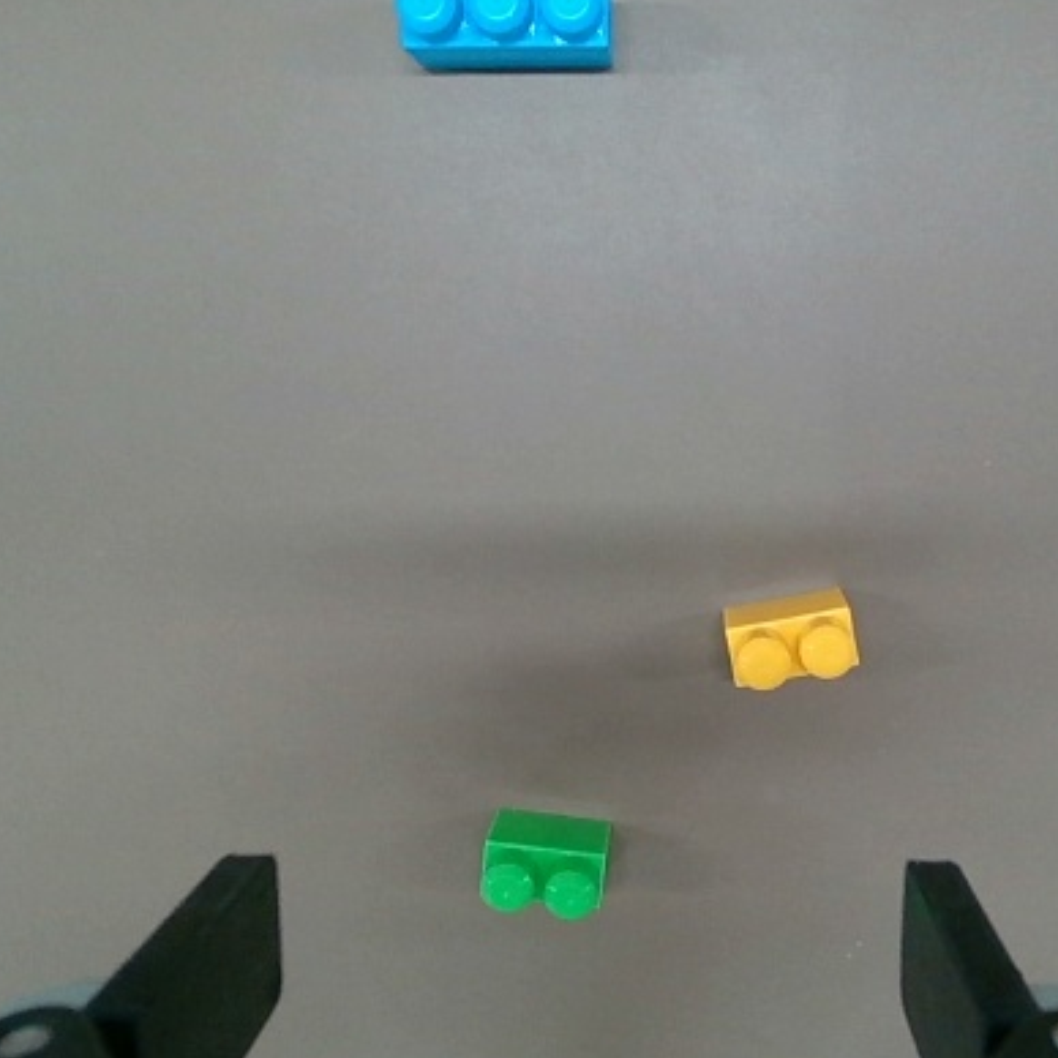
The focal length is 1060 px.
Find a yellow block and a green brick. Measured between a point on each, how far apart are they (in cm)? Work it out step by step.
Yellow block: at (778, 636), depth ≈ 50.8 cm
Green brick: at (541, 854), depth ≈ 53.8 cm
Gap in the image plane ≈ 16.5 cm
Depth gap = 53.8 - 50.8 = 3.0 cm
Distance = √(gap in the image plane² + depth gap²) = √(16.5² + 3.0²) = 16.8 cm
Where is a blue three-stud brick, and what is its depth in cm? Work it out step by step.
Position in the image: (500, 20)
Edge pixels: (402, 20), (609, 20)
Size in pixels = 609 - 402 = 207 px
Actual size ≈ 9.1 cm
Depth = focal length · actual size / size in pixels = 1060 · 9.1 / 207 = 46.6 cm
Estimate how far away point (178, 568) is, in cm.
55.1
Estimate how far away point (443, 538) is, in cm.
54.9
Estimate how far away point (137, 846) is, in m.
0.577
